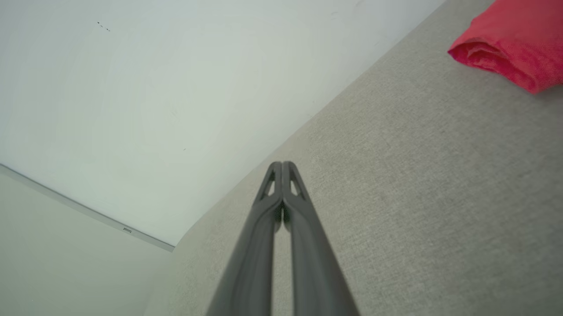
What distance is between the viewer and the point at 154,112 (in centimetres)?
67.3

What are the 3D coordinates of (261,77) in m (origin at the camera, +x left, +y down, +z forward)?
(0.052, -0.215, 0.594)

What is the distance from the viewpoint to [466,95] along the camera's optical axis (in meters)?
0.20

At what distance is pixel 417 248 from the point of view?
161mm

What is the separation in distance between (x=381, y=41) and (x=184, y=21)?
49.1 cm

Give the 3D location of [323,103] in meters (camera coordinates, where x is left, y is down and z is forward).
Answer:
(-0.128, -0.149, 0.621)

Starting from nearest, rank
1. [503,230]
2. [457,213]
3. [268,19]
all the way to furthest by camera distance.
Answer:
[503,230] → [457,213] → [268,19]

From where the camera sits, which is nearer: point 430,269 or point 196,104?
point 430,269

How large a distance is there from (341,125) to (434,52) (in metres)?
0.15

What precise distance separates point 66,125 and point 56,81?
0.538 ft

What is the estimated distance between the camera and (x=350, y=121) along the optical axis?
1.070 feet

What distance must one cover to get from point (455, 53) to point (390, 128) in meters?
0.10

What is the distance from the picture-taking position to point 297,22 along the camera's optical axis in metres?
0.52

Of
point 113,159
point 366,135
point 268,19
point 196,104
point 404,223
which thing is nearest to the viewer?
point 404,223

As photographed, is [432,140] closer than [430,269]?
No

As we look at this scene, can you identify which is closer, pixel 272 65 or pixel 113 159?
pixel 272 65

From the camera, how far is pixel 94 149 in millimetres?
773

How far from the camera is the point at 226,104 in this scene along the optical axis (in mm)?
643

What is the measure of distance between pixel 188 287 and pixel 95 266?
791mm

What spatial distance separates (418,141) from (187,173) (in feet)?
2.54

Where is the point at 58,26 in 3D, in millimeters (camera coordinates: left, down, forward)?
(600, -347, 545)

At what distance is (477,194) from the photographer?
15.1cm

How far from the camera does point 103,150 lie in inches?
30.42
